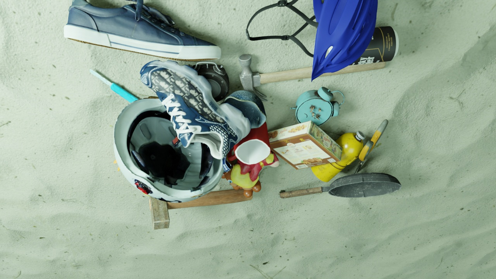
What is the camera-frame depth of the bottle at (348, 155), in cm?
96.0
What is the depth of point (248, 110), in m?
0.787
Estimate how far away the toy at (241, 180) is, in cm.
100.7
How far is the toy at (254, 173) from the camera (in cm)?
95.1
